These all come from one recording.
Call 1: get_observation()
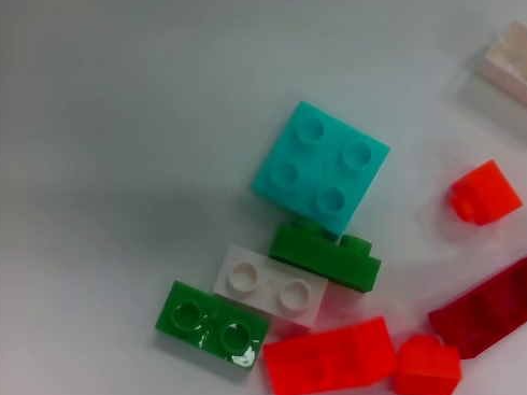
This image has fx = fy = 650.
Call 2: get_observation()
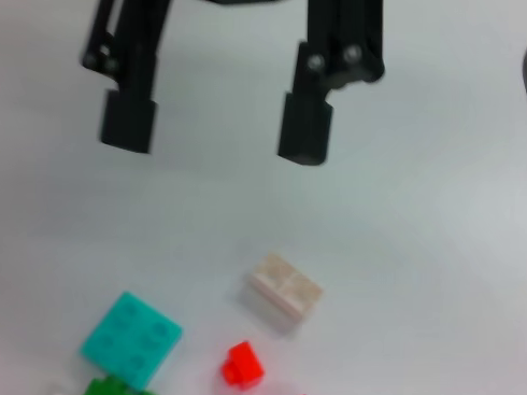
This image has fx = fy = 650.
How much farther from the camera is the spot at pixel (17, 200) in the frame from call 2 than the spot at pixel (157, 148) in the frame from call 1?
0.097 meters
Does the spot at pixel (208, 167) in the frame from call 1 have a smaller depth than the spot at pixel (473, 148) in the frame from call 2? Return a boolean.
true
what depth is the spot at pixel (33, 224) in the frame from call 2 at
around 0.296 meters
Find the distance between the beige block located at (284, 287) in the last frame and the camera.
around 0.287 meters
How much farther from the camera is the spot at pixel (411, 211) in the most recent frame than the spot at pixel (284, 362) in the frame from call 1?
0.139 meters
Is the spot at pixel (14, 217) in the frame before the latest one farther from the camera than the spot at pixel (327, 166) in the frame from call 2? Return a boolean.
false
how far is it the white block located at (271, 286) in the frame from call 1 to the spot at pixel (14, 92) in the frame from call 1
around 0.103 meters
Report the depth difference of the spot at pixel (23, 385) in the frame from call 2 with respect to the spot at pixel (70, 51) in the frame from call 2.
around -0.082 meters
